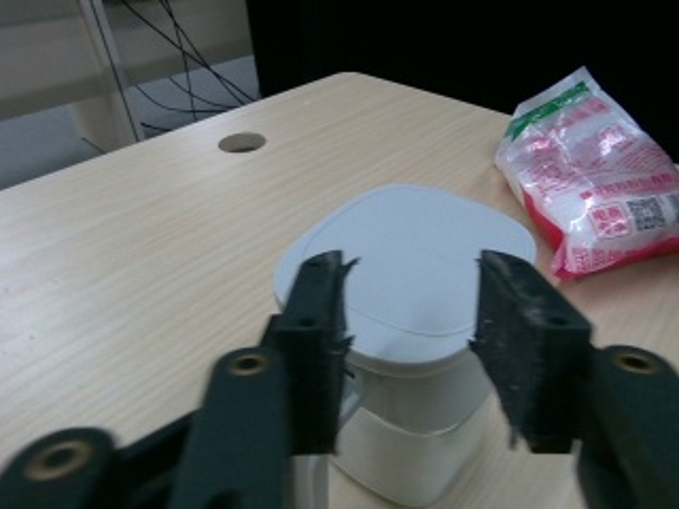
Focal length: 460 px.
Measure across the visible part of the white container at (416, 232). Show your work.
True size ≈ 12.5 cm
Edge pixels: (342, 468), (427, 190)
Size in pixels = √((427 - 342)² + (468 - 190)²) = 291 px
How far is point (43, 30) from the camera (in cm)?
122.5
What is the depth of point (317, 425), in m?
0.079
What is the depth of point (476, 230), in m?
0.165
